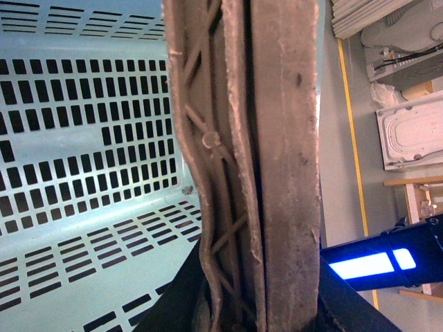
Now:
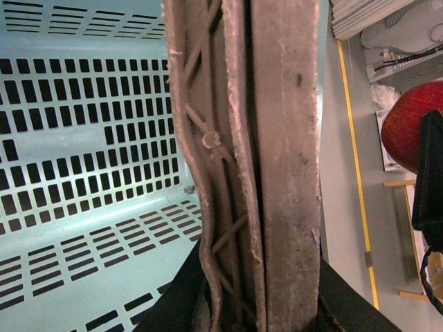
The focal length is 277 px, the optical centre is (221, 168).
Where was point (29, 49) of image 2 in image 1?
[25, 49]
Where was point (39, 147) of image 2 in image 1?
[35, 148]
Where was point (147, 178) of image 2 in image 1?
[144, 178]
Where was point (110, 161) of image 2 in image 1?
[107, 162]
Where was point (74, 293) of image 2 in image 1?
[71, 295]
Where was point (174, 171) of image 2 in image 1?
[172, 171]
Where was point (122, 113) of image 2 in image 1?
[120, 113]
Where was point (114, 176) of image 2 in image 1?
[112, 176]
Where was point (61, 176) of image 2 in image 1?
[58, 177]
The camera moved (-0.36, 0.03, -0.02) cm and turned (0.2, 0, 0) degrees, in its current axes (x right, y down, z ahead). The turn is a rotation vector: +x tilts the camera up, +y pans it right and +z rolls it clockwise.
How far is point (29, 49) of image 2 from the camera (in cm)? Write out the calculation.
Match in image 1: (25, 49)
Lens distortion: small
Without the rotation = (25, 49) rotated by (-0.2, 0, 0) degrees = (25, 50)
Parallax in x = 25 − 29 = -4 px, too small to triangulate
Depth ≈ 24.3 cm
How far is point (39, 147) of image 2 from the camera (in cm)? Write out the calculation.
Match in image 1: (35, 148)
Lens distortion: small
Without the rotation = (35, 148) rotated by (-0.2, 0, 0) degrees = (35, 149)
Parallax in x = 35 − 39 = -4 px, too small to triangulate
Depth ≈ 26.9 cm
